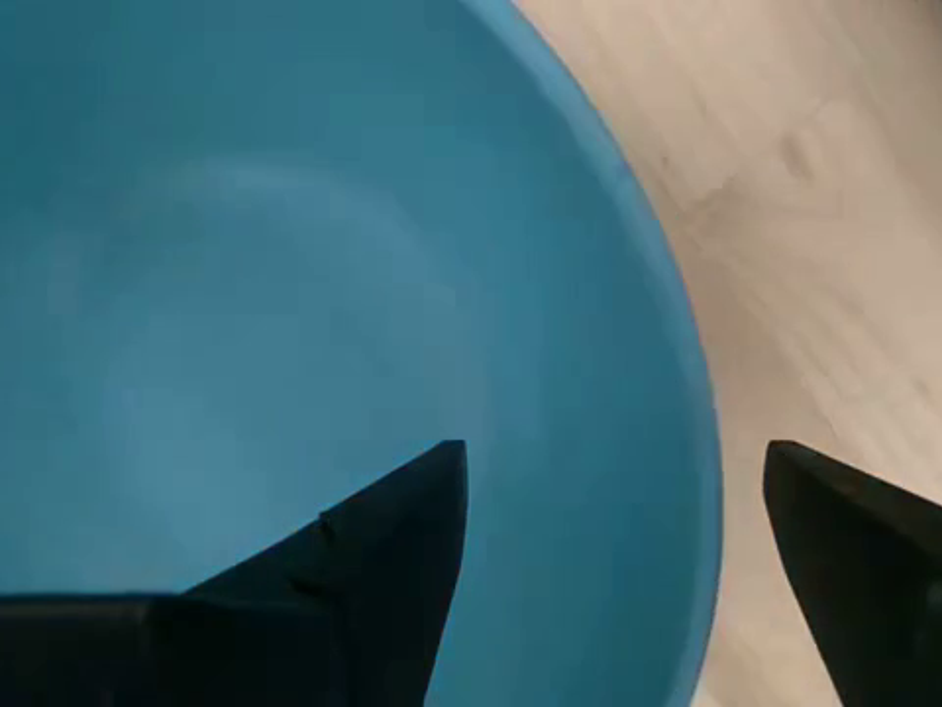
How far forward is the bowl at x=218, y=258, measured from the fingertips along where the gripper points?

4 centimetres in the pointing direction.

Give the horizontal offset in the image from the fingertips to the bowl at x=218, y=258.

Probably 8 centimetres left.

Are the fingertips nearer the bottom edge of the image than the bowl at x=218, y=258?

Yes.

